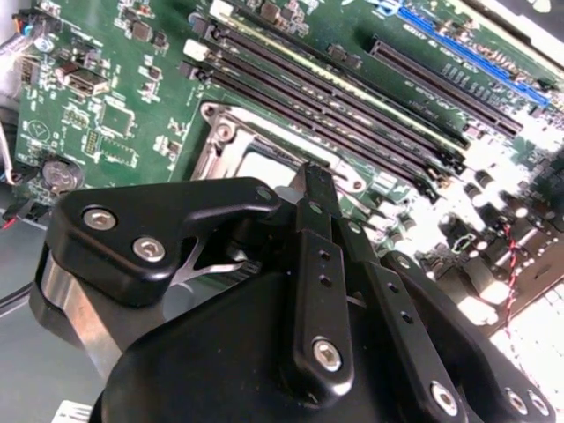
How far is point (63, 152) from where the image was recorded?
205 millimetres

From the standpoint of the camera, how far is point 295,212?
117mm

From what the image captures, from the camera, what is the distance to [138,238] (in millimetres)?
75

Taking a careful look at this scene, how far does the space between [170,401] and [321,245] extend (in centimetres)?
5.7

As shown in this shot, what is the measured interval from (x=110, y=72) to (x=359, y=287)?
0.166 meters

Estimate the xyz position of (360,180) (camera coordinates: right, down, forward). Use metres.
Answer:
(0.046, -0.017, 0.203)

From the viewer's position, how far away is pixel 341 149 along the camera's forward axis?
192mm

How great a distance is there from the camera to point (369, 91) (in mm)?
157

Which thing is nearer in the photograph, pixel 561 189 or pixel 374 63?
pixel 374 63

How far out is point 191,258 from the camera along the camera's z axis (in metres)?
0.100

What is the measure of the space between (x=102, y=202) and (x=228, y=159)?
0.385ft

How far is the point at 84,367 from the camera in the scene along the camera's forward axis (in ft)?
0.570

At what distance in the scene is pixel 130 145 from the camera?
0.200m

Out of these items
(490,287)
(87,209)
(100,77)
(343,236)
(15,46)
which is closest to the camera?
(87,209)

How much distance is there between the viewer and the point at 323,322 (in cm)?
7.1

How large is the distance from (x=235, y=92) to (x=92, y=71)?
0.250 ft

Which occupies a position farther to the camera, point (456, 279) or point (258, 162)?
point (456, 279)

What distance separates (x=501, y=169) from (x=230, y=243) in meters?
0.169

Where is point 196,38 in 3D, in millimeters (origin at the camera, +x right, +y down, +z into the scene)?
(-42, -84, 169)

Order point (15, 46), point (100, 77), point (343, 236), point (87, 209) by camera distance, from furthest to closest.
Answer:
point (100, 77) > point (15, 46) > point (343, 236) > point (87, 209)

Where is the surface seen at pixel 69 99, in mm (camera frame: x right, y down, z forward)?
(-116, -60, 188)

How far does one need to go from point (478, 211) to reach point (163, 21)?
0.669 feet

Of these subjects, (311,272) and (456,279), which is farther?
(456,279)
